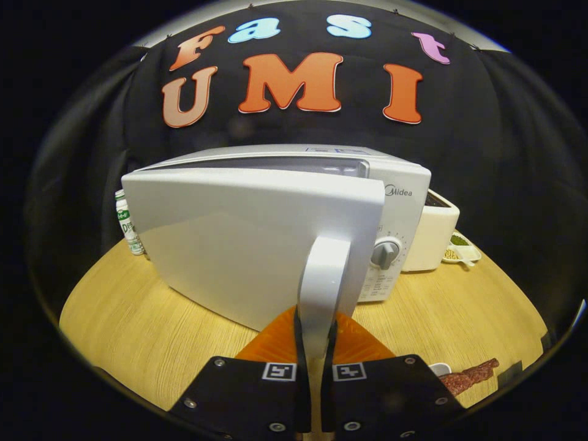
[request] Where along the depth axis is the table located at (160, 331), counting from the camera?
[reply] Along the camera's viewing axis, the table located at (160, 331) is 234 mm out.
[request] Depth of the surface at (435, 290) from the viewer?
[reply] Relative to the camera, the surface at (435, 290) sits at a depth of 286 mm.
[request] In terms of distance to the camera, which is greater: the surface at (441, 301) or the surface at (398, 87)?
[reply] Of the surface at (441, 301) and the surface at (398, 87), the one with the larger depth is the surface at (398, 87).
